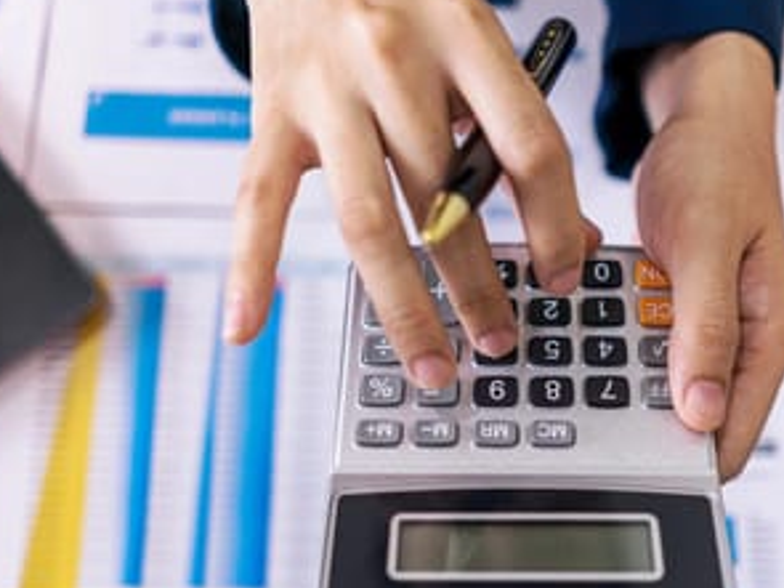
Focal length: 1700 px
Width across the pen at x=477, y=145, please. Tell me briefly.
About 1.2 cm across.
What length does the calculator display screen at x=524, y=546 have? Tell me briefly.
I'd put the calculator display screen at x=524, y=546 at 7.8 cm.
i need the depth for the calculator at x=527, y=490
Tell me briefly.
Depth: 50.9 cm.
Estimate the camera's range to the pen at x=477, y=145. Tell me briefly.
Close to 48.6 cm.
